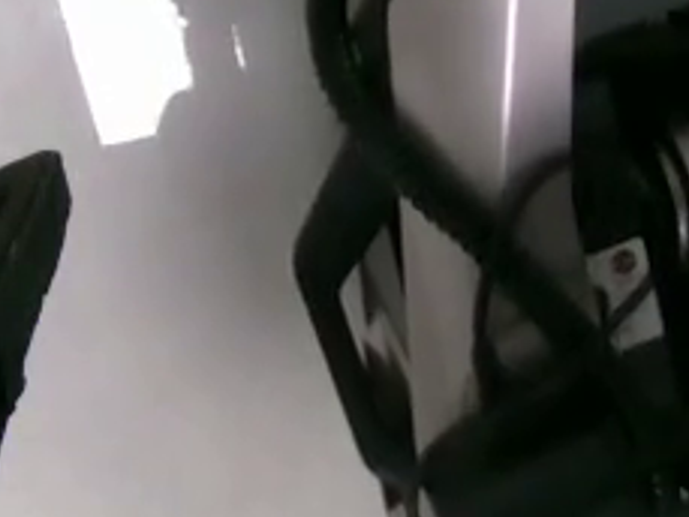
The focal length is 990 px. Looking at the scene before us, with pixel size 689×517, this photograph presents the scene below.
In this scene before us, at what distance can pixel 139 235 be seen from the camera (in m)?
0.641

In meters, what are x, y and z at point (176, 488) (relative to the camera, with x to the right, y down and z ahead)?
(-0.126, 0.171, 0.738)

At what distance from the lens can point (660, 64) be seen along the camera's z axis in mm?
485

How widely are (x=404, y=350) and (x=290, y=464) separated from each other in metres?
0.268

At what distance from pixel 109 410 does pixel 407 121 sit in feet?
1.205

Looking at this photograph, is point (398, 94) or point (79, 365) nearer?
point (398, 94)

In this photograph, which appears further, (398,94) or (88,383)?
(88,383)

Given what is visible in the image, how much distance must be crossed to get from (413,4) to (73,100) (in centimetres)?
24.2

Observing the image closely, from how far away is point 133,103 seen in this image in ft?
1.934

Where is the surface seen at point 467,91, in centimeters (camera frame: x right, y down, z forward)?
(5.5, -7.5, 44.0)

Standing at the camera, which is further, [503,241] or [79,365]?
[79,365]

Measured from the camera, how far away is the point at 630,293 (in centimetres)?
50.0

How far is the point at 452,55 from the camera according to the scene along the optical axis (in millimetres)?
437

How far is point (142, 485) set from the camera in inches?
28.99

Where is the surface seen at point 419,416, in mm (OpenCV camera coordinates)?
(37, 79, 497)

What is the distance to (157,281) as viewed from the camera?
658 millimetres

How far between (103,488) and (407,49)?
44.3 cm

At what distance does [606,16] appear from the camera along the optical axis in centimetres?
44.9

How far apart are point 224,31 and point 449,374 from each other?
0.253 metres

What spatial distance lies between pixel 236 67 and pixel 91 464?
0.317 metres

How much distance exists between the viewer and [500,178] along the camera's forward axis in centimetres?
44.1
